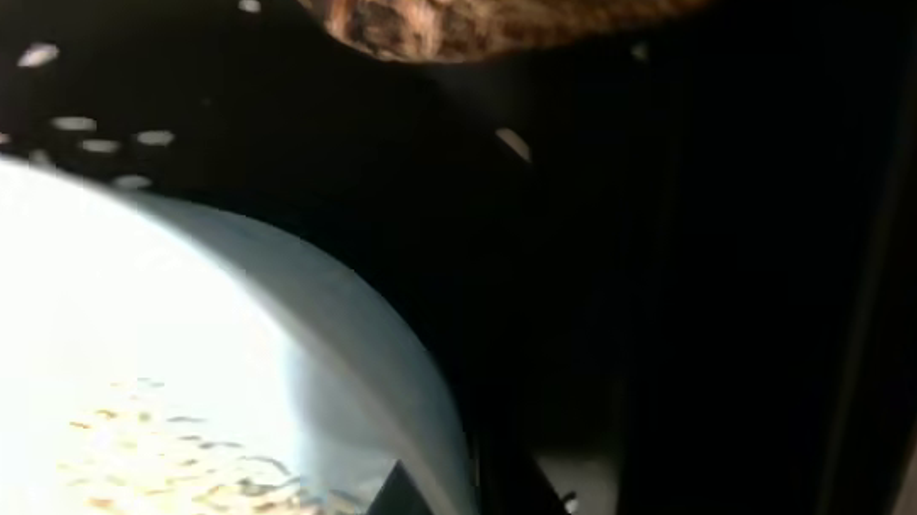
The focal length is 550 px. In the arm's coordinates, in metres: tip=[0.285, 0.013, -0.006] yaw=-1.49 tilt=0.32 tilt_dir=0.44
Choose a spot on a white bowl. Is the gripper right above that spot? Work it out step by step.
White bowl: pixel (124, 334)
Going straight down, the gripper lands at: (462, 441)
Error right in the image: about -0.064 m
Error up in the image: about 0.016 m
Image right, in the arm's axes = (cos(yaw), sin(yaw)) = (cos(-1.49), sin(-1.49)) = (0.081, -0.997)
Image up, in the arm's axes = (-sin(yaw), cos(yaw)) = (0.997, 0.081)
Move = error right * image right + error up * image up = -0.064 * (0.081, -0.997) + 0.016 * (0.997, 0.081) = (0.011, 0.065) m
Target = tip + move = (0.285, 0.013) + (0.011, 0.065) = (0.296, 0.078) m
Length of the move = sqrt(0.011^2 + 0.065^2) = 0.066 m
Lined up (within 0.02 m)? 0.066 >= 0.02, so no
